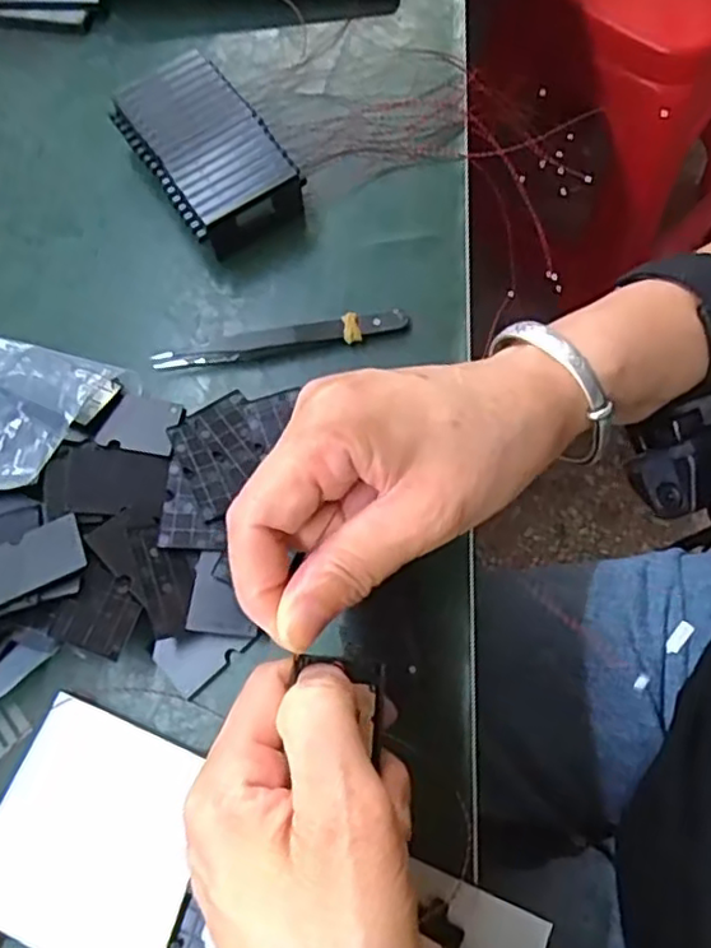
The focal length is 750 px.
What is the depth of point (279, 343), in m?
0.344
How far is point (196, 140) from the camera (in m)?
0.357
